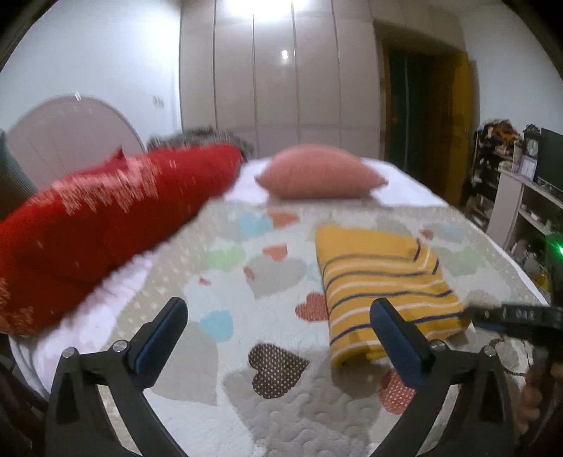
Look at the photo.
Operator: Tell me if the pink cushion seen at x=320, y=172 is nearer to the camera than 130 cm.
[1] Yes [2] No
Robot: [1] Yes
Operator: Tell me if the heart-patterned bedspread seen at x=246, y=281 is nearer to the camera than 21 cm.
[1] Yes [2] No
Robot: [2] No
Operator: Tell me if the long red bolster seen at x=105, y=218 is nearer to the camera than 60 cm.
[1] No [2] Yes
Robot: [2] Yes
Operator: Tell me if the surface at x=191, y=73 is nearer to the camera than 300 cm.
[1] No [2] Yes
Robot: [2] Yes
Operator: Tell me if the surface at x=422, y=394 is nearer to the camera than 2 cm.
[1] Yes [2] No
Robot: [2] No
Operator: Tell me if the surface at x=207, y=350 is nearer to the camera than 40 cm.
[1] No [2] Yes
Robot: [2] Yes
